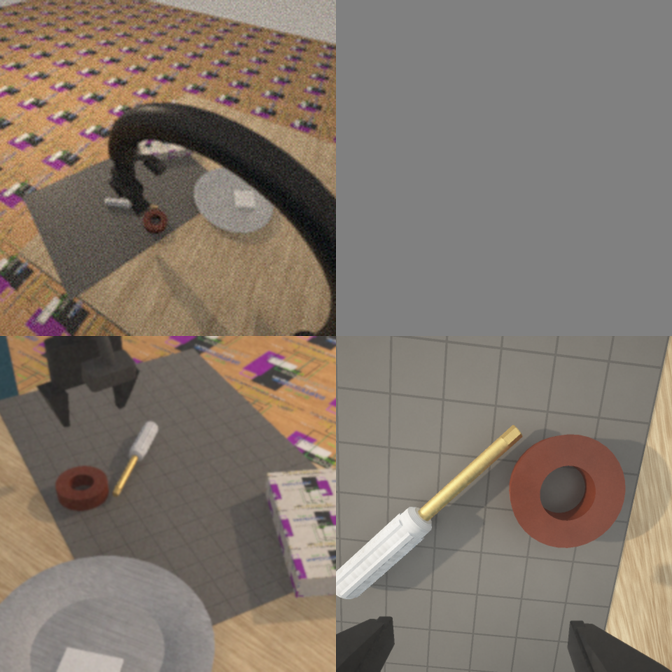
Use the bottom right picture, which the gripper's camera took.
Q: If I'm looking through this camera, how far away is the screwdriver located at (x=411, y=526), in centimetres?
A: Looks like 15.2 centimetres.
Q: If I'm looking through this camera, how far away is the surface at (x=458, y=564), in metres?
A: About 0.179 metres.
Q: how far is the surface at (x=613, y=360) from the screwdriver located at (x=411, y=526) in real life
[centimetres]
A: About 15.3 centimetres, straight-line.
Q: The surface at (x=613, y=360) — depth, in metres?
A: About 0.154 metres.
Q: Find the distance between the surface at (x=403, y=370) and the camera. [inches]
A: That's 6.0 inches.
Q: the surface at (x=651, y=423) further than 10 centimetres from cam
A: yes
